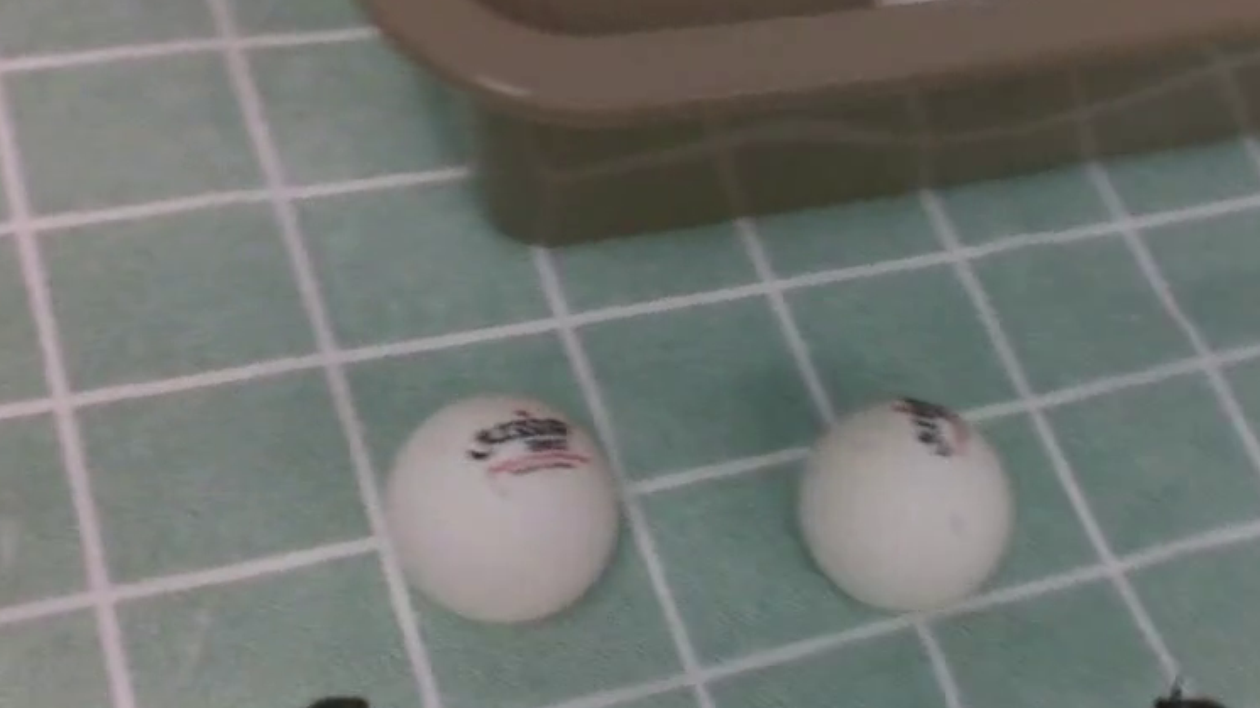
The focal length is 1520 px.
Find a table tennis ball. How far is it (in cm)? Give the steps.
Position in the image: (499, 490)
Edge pixels: (388, 521), (617, 496)
Span in the image = √((617 − 388)² + (521 − 496)²) = 230 px
Real span ≈ 3.9 cm
Depth = focal length × real span / span in the image = 1520 × 3.9 / 230 = 25.8 cm
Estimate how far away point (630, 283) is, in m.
0.316
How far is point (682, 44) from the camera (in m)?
0.230
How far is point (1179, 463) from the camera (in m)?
0.331
